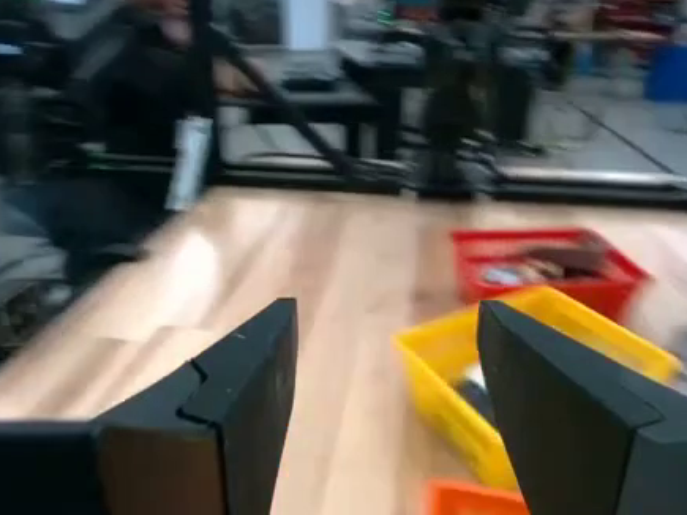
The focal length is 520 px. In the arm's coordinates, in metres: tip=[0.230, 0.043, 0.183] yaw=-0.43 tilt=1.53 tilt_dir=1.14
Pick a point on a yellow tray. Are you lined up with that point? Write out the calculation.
Yellow tray: pixel (436, 346)
Spot straight below the gripper: below the image
Error right in the image ≈ 0.061 m
Error up in the image ≈ 0.217 m
Image right, in the arm's axes = (cos(yaw), sin(yaw)) = (cos(-0.43), sin(-0.43)) = (0.909, -0.417)
Image up, in the arm's axes = (-sin(yaw), cos(yaw)) = (0.417, 0.909)
Move = error right * image right + error up * image up = 0.061 * (0.909, -0.417) + 0.217 * (0.417, 0.909) = (0.146, 0.172) m
Goal = tip + move = (0.230, 0.043) + (0.146, 0.172) = (0.376, 0.215) m
Length of the move = sqrt(0.146^2 + 0.172^2) = 0.226 m
Lined up (within 0.02 m)? 0.226 >= 0.02, so no
